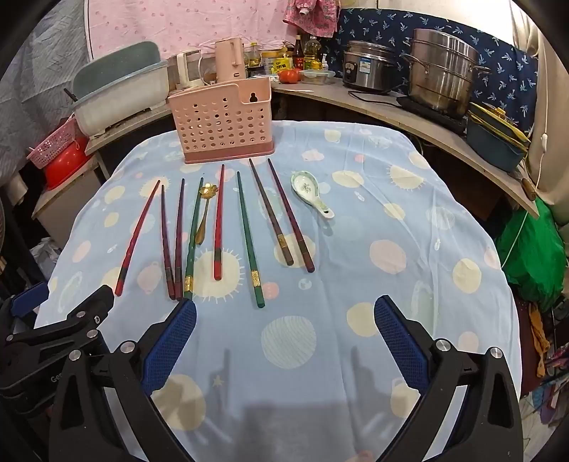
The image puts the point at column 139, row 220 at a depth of 29.0 centimeters.
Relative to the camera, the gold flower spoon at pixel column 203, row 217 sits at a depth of 28.9 centimeters.
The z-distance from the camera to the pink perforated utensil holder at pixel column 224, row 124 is 34.7 centimeters.
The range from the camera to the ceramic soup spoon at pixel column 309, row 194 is 30.8 centimeters.
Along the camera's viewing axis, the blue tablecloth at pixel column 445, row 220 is 26.4 centimeters out.
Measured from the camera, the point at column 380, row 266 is 22.6 centimeters away.
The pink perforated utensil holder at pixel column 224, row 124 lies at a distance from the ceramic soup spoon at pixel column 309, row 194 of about 20.6 centimeters.
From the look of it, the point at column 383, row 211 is 28.3 centimeters from the camera.
